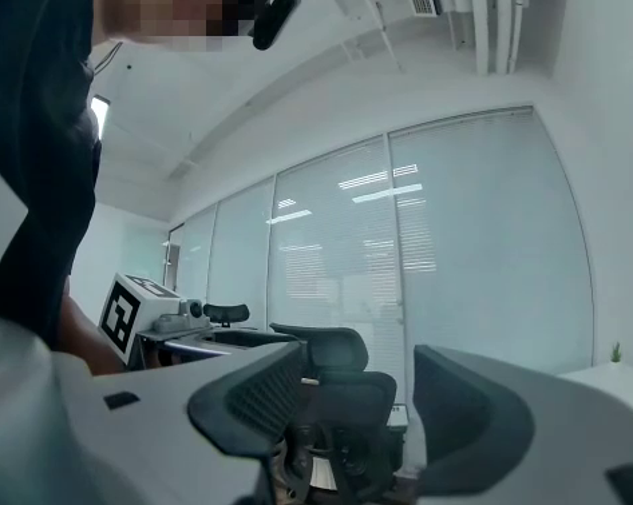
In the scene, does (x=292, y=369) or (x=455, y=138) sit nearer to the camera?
(x=292, y=369)

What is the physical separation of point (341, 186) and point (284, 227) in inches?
23.45

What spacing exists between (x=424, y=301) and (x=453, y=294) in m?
0.157

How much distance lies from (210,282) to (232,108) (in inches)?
83.78

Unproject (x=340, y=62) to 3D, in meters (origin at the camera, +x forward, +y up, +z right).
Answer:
(1.614, 1.987, 0.161)

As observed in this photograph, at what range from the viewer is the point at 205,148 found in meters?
3.045

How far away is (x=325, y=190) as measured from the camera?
1.494 meters

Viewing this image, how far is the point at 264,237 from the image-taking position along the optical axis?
1828 millimetres

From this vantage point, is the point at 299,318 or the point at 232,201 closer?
the point at 299,318

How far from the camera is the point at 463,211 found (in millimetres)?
913

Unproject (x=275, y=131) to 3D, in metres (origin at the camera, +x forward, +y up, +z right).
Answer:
(2.050, 1.327, -0.497)

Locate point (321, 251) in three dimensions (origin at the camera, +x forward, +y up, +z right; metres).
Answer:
(1.422, 0.005, 0.036)

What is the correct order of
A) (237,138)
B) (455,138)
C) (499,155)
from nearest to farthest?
(499,155) < (455,138) < (237,138)

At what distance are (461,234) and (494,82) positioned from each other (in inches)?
46.77

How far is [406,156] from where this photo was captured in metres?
1.162

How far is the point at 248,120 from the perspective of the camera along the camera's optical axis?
250.1cm

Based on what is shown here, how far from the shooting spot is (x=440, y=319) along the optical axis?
910 millimetres

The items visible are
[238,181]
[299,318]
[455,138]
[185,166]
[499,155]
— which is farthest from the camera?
[185,166]

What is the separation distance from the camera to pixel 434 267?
3.193 feet

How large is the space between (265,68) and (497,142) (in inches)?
87.88

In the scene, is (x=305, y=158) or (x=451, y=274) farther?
(x=305, y=158)

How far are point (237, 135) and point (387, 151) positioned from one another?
2.353 m

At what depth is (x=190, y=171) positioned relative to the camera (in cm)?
359.6
